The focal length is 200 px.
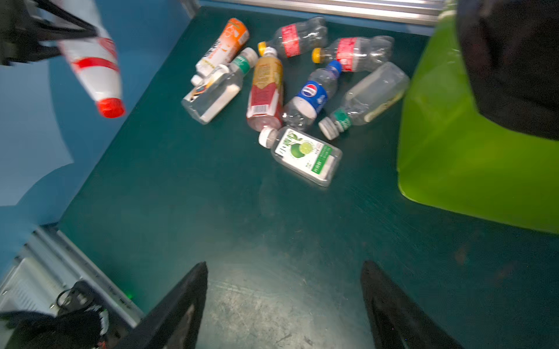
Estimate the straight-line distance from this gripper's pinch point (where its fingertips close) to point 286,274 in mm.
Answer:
279

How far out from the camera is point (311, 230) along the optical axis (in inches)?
13.90

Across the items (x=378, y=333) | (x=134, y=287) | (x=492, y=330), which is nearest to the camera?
(x=378, y=333)

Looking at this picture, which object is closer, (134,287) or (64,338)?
(64,338)

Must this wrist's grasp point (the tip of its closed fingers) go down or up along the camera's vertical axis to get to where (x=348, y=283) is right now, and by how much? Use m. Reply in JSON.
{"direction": "down", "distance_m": 0.134}

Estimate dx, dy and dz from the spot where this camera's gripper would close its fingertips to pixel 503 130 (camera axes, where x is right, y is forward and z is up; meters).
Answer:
(0.155, 0.041, 0.070)

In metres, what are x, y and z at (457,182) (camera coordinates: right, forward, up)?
(0.191, 0.211, -0.022)

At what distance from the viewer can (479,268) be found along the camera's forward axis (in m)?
0.284

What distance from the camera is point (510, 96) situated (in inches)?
4.53

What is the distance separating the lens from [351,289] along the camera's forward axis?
31.1cm

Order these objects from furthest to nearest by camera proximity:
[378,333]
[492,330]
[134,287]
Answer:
1. [134,287]
2. [492,330]
3. [378,333]

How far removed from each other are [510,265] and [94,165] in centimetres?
87.4

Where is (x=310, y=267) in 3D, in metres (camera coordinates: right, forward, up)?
(0.051, 0.334, -0.170)

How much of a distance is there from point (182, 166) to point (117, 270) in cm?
24.1

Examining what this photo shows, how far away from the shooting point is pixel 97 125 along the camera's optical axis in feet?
1.669

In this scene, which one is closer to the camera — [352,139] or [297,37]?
[352,139]

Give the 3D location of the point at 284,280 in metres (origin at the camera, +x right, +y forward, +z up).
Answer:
(0.007, 0.338, -0.192)

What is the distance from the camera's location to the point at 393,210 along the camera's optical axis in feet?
1.092

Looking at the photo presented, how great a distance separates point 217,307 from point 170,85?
0.533m

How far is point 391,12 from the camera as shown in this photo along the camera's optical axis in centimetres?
40.8

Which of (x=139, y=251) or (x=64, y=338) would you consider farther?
(x=139, y=251)

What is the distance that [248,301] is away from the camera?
34.0 cm

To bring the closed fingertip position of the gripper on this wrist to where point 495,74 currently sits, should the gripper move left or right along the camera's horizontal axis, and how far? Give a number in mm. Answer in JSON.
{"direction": "right", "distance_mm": 133}

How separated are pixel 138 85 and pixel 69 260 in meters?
0.439

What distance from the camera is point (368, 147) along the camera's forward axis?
0.378m

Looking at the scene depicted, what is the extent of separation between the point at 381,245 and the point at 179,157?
0.456m

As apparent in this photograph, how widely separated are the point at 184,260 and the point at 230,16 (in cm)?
63.0
